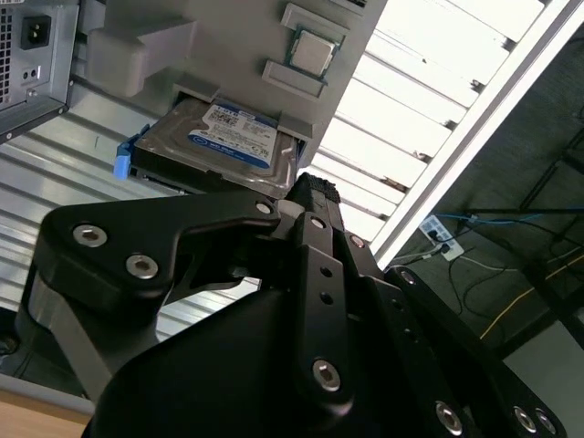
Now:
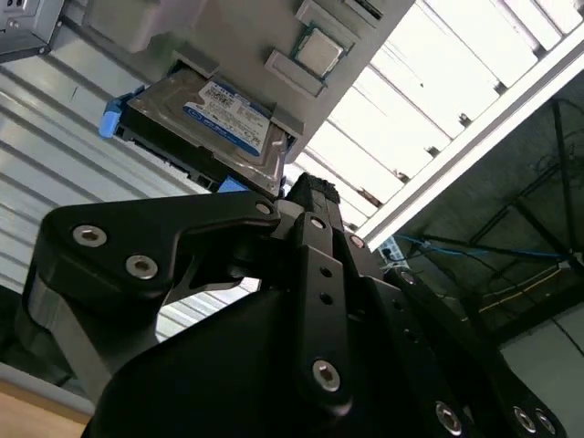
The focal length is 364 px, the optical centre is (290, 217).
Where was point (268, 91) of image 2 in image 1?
[271, 101]
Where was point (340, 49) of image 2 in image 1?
[332, 45]
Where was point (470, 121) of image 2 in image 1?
[483, 86]
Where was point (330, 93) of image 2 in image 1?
[332, 90]
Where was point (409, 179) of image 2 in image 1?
[431, 158]
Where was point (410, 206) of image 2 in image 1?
[438, 185]
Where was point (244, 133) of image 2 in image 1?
[251, 148]
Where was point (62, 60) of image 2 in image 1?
[80, 115]
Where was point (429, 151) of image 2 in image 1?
[446, 125]
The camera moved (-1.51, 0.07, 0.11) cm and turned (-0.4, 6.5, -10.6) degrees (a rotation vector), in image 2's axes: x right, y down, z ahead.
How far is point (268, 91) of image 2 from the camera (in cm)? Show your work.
Same point in image 1: (271, 101)
Lens distortion: small
With the camera's turn undone = (271, 101) rotated by (0.4, -6.5, 10.6) degrees = (252, 92)
Shift in x = 252 − 268 = -16 px
Pixels from centre = 252 − 290 = -38 px
Depth = (focal length × move right − pixels from centre × move ahead) ÷ shift = (364 × (-1.51) − (-38) × 0.11) ÷ (-16) = (-549.64 − (-4.18)) ÷ (-16) = -545.46 ÷ (-16) = 34.1 cm
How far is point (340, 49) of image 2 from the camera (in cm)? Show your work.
Same point in image 1: (332, 45)
Lens distortion: small
With the camera's turn undone = (332, 45) rotated by (0.4, -6.5, 10.6) degrees = (322, 51)
Shift in x = 322 − 340 = -18 px
Pixels from centre = 322 − 290 = 32 px
Depth = (focal length × move right − pixels from centre × move ahead) ÷ shift = (364 × (-1.51) − 32 × 0.11) ÷ (-18) = (-549.64 − 3.52) ÷ (-18) = -553.16 ÷ (-18) = 30.7 cm
